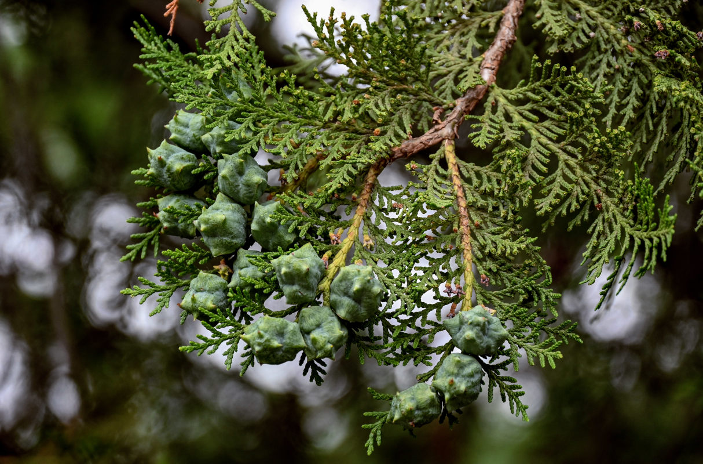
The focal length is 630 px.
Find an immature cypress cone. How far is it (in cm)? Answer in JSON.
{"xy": [476, 332], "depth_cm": 16.0}
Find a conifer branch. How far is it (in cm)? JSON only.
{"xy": [462, 223], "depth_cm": 19.0}
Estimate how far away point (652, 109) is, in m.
0.21
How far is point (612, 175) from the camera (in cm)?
19.9
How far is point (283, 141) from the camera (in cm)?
18.6
